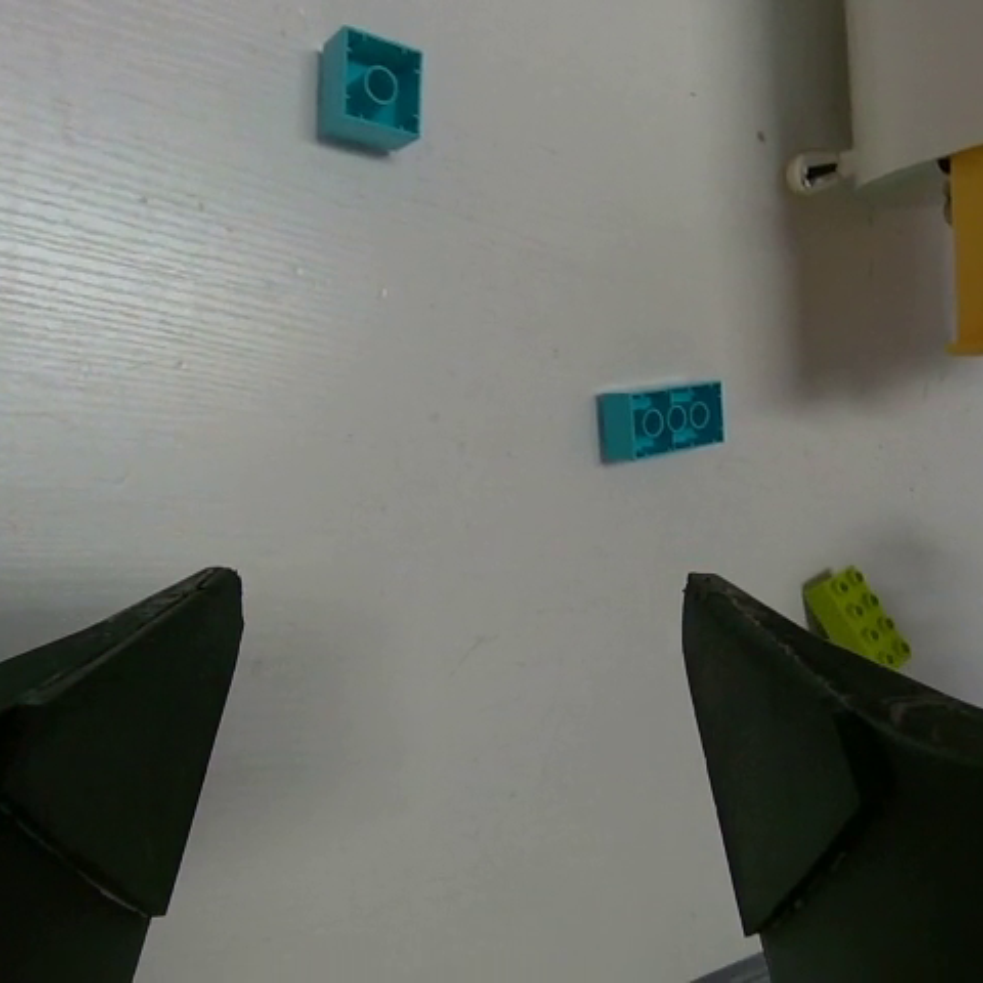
If a scanner bar swept this photo starting at its right side, which would it pass over sooner, the cyan square or the lime lego near column 855, row 617?
Answer:
the lime lego
Lowering the maximum range of a depth filter until one of the lime lego near column 855, row 617 or the cyan square is dropped, which goes first?
Answer:
the lime lego
If a portrait-mode effect kept the foreground crisp and blurred the background, which of the cyan square or the lime lego near column 855, row 617 would end up blurrier?
Answer:
the lime lego
If a laser pointer held at the cyan long lego near column 660, row 420 put its dot on the cyan square, in which direction across the image was it shining, right or left?
Answer:
left
Is there more horizontal room between the lime lego near column 855, row 617 and the left edge of the photo than between it and the right edge?
Answer:
yes
If the photo were flipped upside down, which of the cyan long lego near column 660, row 420 or the cyan square would end up nearer the bottom edge?
Answer:
the cyan square
